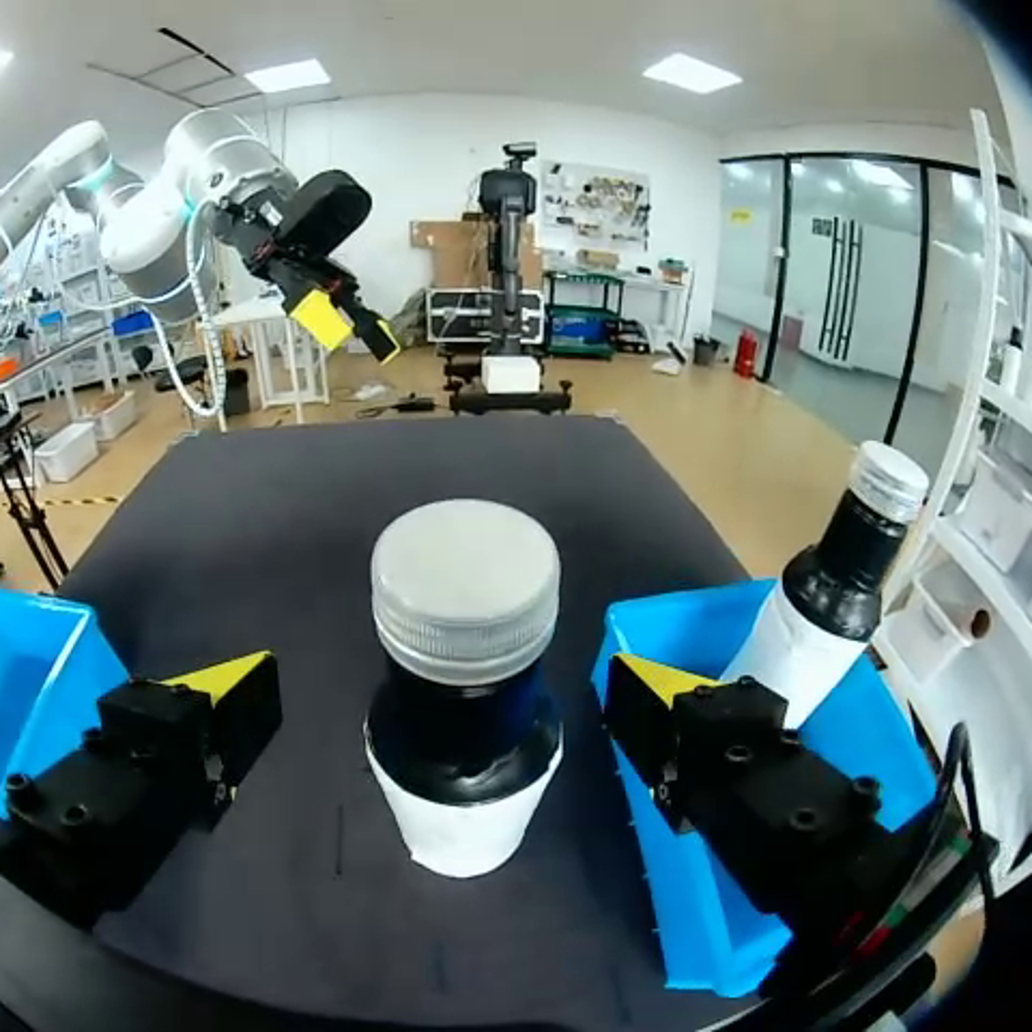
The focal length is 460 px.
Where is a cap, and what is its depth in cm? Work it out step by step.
Position in the image: (467, 568)
Edges: (373, 592), (557, 592)
Size in pixels = 557 − 373 = 184 px
Actual size ≈ 3.6 cm
Distance from the camera = focal length × actual size ÷ size in pixels = 460 × 3.6 ÷ 184 = 9.0 cm
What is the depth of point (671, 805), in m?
0.065
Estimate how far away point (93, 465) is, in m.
2.103
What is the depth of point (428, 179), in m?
3.321
